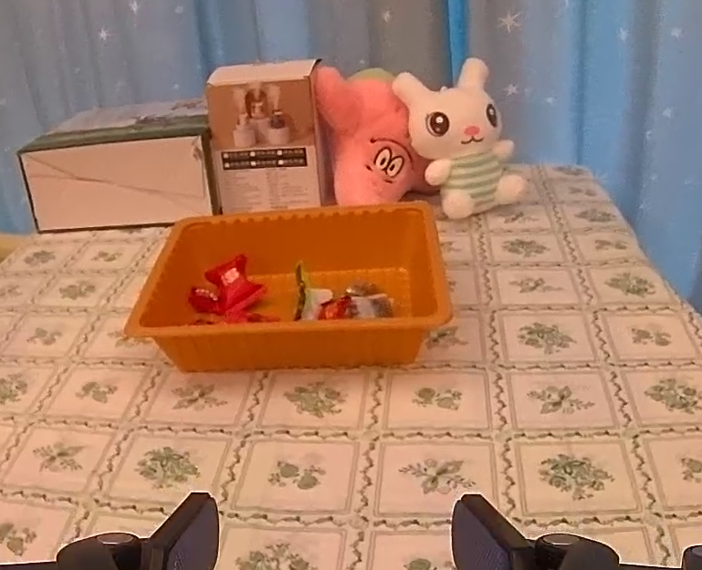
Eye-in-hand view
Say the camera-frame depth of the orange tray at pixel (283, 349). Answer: around 0.565 m
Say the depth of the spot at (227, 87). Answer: around 0.805 m
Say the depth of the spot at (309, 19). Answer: around 1.054 m
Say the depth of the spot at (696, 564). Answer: around 0.079 m
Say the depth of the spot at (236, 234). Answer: around 0.712 m
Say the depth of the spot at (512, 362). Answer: around 0.577 m
